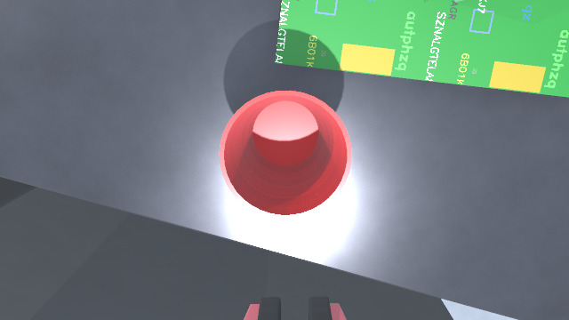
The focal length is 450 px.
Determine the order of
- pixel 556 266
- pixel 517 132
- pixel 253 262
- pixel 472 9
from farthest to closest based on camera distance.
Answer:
pixel 253 262, pixel 556 266, pixel 517 132, pixel 472 9

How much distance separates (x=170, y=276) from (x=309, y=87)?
0.53m

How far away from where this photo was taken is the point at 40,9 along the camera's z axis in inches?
13.61

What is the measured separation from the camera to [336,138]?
0.31 meters

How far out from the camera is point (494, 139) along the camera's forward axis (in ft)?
1.21

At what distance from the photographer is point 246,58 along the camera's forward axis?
13.93 inches

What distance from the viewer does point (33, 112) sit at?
365 mm

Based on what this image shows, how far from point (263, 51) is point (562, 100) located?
24.1cm

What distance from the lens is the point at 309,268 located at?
0.96 m

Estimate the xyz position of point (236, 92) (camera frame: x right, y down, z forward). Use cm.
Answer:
(-3.9, -5.4, 36.0)

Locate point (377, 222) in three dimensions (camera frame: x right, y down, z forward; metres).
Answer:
(0.080, 0.054, 0.387)

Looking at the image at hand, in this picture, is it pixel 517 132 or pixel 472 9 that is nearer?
pixel 472 9

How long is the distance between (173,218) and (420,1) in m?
0.26

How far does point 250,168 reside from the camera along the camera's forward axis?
334 mm

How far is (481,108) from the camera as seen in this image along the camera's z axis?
0.36 metres

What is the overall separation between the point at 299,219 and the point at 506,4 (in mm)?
230

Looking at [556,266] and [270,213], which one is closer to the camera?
[270,213]
